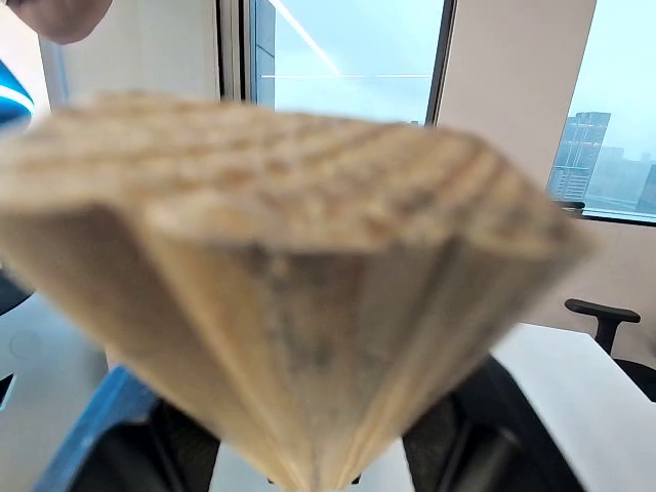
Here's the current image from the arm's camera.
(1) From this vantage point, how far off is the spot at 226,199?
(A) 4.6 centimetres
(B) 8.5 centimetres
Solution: A
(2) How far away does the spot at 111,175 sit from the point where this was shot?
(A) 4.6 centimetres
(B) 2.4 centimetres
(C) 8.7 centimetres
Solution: A
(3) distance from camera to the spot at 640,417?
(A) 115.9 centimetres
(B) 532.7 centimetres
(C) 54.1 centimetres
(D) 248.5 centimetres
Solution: C
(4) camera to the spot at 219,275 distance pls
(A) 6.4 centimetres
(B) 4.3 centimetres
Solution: B
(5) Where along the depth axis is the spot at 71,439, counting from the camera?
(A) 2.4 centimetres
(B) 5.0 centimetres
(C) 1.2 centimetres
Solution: B
